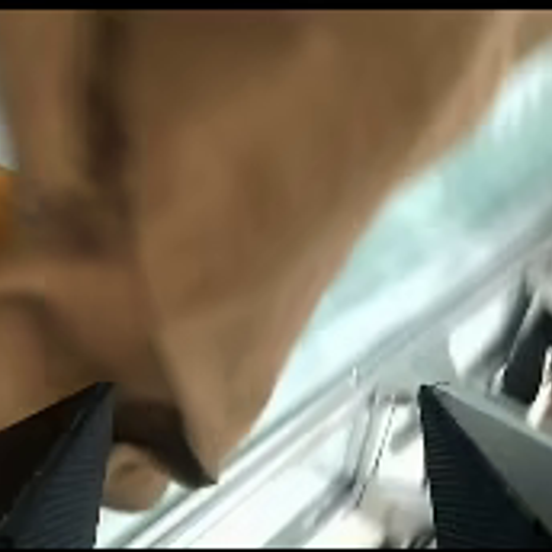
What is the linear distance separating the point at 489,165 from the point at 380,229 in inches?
4.11

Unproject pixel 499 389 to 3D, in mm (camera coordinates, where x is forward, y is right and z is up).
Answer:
(730, 212, -108)

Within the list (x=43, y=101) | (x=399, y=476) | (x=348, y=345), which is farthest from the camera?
(x=399, y=476)

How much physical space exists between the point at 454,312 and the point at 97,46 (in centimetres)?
37.4

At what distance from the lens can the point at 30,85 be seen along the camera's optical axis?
0.18 meters

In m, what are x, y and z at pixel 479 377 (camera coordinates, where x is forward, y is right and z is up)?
(0.653, 0.173, -0.086)

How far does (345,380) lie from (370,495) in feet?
0.59

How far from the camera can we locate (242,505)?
0.40 m

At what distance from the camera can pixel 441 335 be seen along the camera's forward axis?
506 millimetres

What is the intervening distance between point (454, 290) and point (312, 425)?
13.8 cm

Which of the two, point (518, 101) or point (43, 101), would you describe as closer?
point (43, 101)

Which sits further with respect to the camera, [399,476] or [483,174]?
[399,476]

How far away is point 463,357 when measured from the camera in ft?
1.92

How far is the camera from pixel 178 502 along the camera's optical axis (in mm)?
346

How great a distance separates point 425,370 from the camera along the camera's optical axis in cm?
51.0

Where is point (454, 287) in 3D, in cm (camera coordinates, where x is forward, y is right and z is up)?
(49.0, 11.3, -0.7)

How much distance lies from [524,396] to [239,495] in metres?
0.40

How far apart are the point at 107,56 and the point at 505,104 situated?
0.28 meters

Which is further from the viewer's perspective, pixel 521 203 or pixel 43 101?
pixel 521 203

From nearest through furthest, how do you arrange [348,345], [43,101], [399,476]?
1. [43,101]
2. [348,345]
3. [399,476]

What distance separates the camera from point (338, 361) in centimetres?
40.4

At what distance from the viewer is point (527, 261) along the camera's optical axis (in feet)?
1.89

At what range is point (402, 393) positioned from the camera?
0.50m
